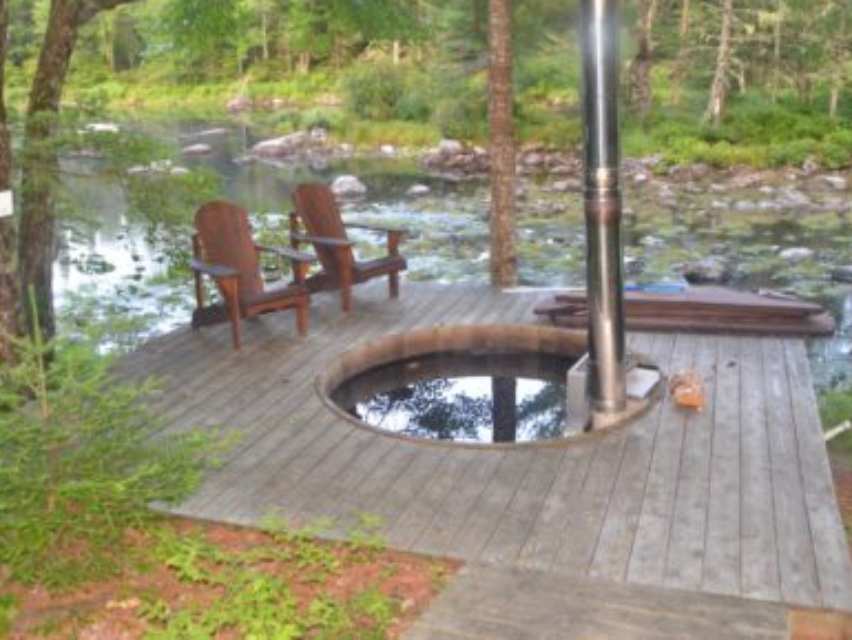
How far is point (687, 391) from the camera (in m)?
4.570
